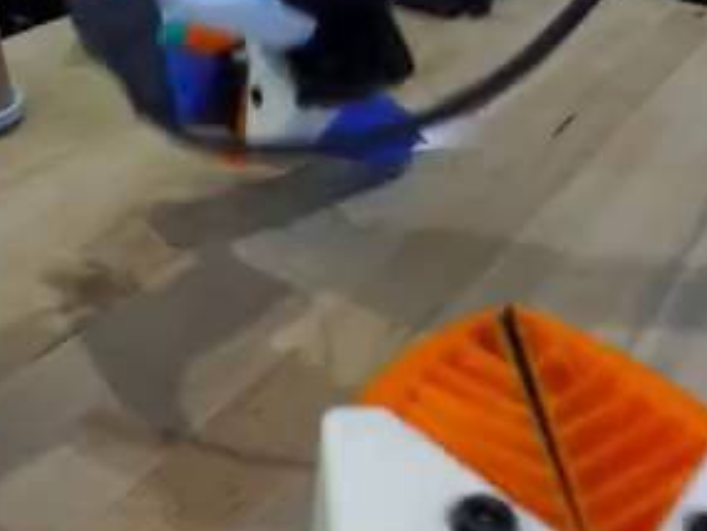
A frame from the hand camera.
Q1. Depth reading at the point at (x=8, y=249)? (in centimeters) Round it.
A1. ~49 centimeters.

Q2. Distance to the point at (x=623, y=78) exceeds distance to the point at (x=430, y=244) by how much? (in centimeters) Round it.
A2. ~22 centimeters.

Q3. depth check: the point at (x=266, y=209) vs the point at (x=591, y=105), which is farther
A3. The point at (x=591, y=105).

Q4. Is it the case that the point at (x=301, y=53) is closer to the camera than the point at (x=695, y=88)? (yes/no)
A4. Yes.

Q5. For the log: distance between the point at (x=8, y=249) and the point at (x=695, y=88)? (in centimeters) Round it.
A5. ~54 centimeters.

